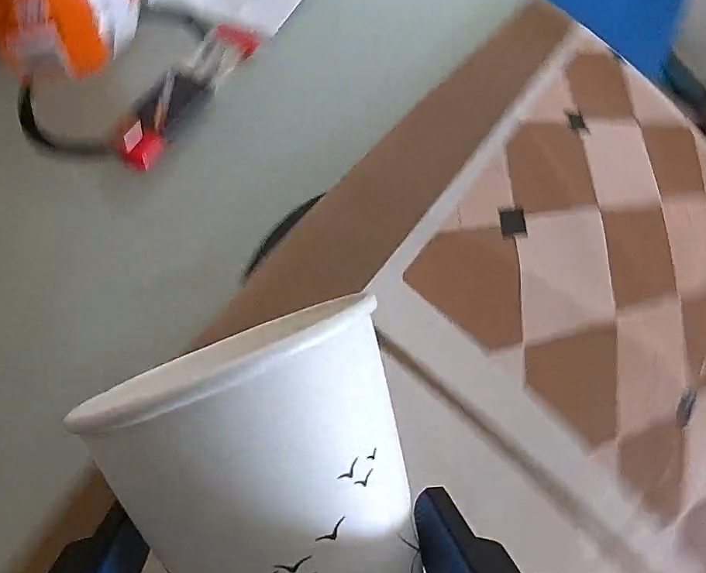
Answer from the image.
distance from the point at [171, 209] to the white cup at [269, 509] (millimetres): 168
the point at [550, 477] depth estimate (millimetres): 196
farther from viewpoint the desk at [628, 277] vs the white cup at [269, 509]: desk
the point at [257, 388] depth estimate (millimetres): 72
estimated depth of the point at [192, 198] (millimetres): 211
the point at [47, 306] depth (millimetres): 182
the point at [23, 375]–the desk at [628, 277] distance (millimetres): 315
